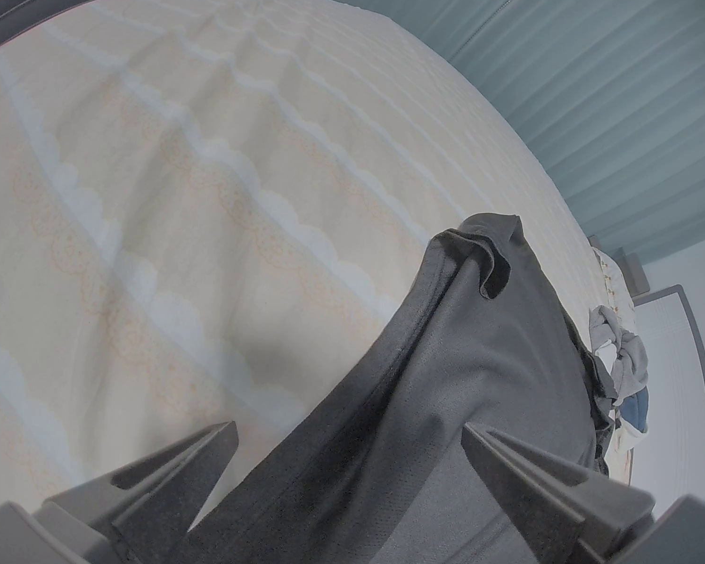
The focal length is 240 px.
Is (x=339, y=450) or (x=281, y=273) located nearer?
(x=339, y=450)

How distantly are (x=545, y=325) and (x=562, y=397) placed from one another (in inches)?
3.65

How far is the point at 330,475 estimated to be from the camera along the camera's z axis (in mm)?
81

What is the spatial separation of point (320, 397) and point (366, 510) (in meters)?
0.058

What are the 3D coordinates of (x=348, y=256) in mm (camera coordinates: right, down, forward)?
(-2, -15, 137)

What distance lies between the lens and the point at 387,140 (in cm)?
21.0

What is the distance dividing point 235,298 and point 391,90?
32.5 centimetres

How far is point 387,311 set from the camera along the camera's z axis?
136mm

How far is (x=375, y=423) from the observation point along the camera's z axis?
102 millimetres

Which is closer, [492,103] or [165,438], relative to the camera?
[165,438]

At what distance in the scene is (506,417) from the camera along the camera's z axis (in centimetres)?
15.1

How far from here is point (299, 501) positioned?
71 millimetres

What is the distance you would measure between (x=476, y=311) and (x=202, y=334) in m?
0.174

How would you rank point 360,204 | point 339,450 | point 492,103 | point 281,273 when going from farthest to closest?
1. point 492,103
2. point 360,204
3. point 281,273
4. point 339,450

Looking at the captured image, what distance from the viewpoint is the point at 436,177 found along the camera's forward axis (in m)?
0.227

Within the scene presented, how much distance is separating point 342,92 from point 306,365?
248 millimetres

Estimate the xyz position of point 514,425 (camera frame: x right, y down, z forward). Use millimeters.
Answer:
(132, 111, 153)

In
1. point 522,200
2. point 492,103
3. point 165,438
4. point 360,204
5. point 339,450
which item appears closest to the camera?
point 165,438

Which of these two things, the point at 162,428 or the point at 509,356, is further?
the point at 509,356

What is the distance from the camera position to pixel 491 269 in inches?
6.51

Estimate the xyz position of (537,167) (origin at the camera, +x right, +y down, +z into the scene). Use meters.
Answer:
(0.671, -0.433, 0.731)

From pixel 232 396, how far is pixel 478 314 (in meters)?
0.168

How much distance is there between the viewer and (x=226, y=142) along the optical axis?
12.3cm
